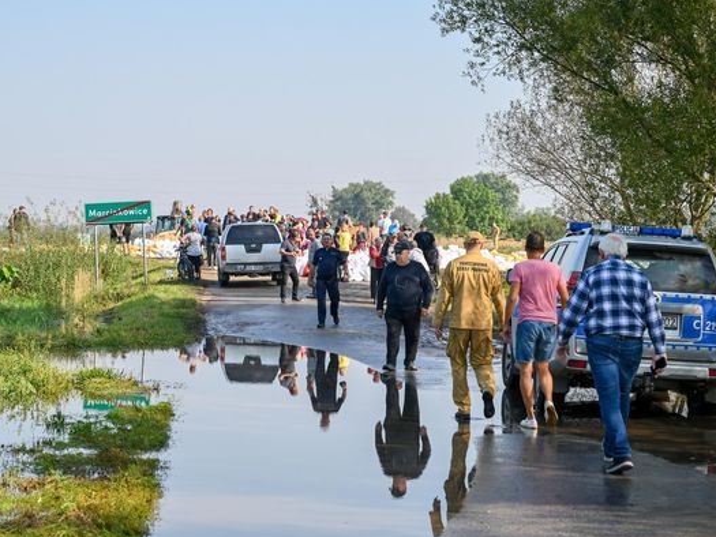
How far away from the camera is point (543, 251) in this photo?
1297 cm

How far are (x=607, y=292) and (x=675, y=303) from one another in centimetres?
294

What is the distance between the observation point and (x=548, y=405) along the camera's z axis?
1275cm

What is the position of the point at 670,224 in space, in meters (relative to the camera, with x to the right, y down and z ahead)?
(5.21, -0.74, 21.73)

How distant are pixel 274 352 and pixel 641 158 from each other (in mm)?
6281

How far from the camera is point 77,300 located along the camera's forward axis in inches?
1049

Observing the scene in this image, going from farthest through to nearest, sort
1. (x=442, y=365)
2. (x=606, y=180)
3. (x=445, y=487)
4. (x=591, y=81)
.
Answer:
(x=606, y=180), (x=591, y=81), (x=442, y=365), (x=445, y=487)

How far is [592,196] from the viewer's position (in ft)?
103

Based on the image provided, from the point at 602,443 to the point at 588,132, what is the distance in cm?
2035

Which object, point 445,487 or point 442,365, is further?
point 442,365

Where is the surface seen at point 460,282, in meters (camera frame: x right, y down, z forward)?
(1.03, 0.14, 13.03)

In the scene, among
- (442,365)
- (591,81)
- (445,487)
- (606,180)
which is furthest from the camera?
(606,180)

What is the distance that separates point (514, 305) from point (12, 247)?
59.9 feet

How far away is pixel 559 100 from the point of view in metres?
24.5

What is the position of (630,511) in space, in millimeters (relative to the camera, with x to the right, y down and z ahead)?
(1830, 1635, 8719)

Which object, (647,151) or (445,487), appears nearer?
(445,487)

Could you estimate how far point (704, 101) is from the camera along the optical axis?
18.5 m

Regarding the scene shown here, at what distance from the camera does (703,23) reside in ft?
60.8

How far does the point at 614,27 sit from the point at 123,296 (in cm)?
1448

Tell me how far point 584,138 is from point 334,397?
13329mm

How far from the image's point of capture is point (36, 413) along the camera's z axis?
12646 millimetres

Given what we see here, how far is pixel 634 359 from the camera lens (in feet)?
34.3
